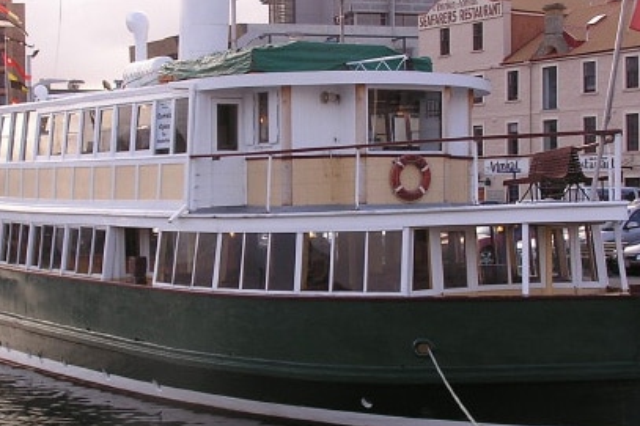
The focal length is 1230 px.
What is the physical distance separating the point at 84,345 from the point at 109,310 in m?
1.35

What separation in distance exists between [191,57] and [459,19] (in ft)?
127

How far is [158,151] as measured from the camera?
19.2m

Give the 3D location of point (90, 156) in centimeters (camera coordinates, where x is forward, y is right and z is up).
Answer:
(2082, -390, 96)

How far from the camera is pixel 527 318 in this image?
15224 millimetres

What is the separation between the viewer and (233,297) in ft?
55.3

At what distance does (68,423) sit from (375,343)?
218 inches

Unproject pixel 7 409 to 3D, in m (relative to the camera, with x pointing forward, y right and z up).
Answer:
(19.82, -5.05, -3.17)

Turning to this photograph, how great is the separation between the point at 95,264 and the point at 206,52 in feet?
15.9

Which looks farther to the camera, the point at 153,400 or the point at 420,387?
the point at 153,400

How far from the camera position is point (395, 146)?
17830 mm

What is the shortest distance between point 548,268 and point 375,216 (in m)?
2.54

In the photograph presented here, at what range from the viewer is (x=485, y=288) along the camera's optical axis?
53.9ft

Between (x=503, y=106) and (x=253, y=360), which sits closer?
(x=253, y=360)

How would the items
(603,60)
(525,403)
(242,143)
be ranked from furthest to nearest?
(603,60) → (242,143) → (525,403)

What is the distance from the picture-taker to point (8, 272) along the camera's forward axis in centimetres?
2245

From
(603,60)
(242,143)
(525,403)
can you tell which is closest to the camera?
(525,403)

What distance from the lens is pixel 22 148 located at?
2328 centimetres

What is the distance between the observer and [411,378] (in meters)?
15.7

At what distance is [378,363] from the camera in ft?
51.9

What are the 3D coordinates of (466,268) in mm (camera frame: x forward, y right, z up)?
(16338, 1943, -731)

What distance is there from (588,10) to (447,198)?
42.8 metres

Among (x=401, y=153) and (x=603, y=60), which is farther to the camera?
(x=603, y=60)
